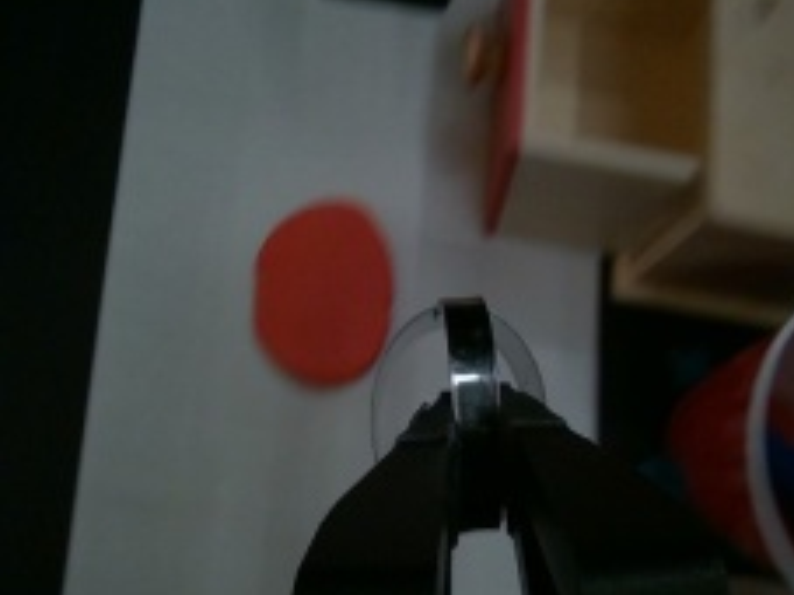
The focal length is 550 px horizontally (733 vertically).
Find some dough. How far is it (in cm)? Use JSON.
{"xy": [323, 281], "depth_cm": 28.8}
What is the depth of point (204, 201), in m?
0.292
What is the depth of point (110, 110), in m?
0.296
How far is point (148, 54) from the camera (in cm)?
30.1
